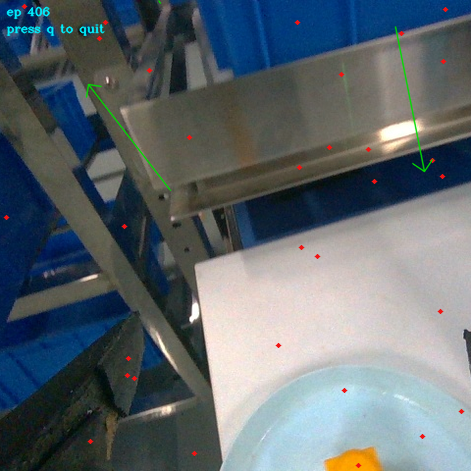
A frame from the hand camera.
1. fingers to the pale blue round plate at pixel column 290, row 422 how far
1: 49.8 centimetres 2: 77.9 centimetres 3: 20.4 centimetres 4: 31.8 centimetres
3
